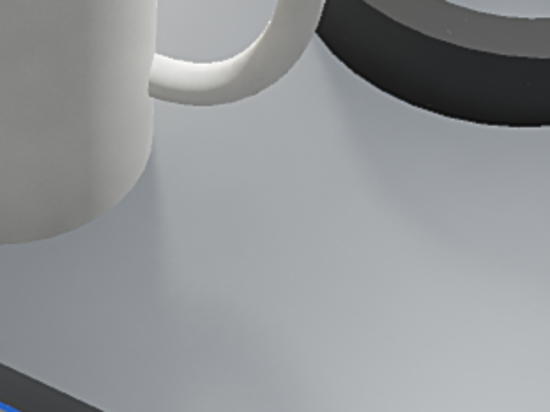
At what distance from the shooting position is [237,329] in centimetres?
29.1

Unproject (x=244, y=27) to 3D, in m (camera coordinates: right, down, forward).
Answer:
(-0.008, -0.048, 0.357)

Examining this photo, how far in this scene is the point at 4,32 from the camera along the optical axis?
0.252 meters

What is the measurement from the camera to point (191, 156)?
0.324m

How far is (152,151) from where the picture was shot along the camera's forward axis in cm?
32.4

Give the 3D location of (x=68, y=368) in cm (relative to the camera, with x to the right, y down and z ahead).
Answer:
(-4.4, 3.5, 28.0)

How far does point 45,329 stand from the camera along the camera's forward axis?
11.26 inches

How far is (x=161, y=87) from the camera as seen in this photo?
0.300 meters

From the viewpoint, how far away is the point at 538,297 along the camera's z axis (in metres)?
0.305

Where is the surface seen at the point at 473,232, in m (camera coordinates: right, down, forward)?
(0.046, 0.006, 0.316)

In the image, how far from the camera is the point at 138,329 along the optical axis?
11.36 inches

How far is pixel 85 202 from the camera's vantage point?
0.301 meters
